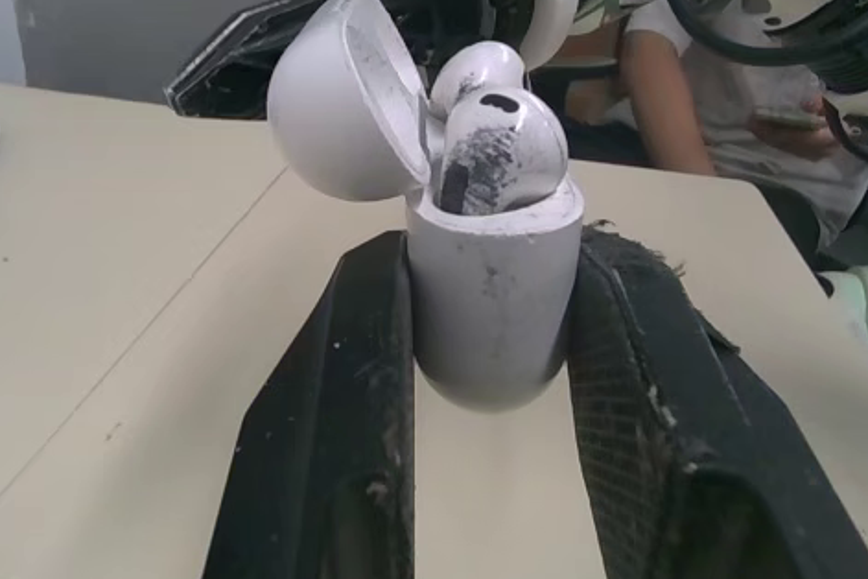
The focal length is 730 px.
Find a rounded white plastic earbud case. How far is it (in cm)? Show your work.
Position in the image: (356, 129)
Edges: (324, 6), (558, 369)
Size in the image = √((558 - 324)² + (369 - 6)²) = 432 px
Physical size ≈ 5.4 cm
Depth = focal length × physical size / size in the image = 730 × 5.4 / 432 = 9.1 cm
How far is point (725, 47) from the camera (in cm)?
24.4
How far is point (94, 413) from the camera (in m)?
0.309
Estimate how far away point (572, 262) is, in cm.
8.0
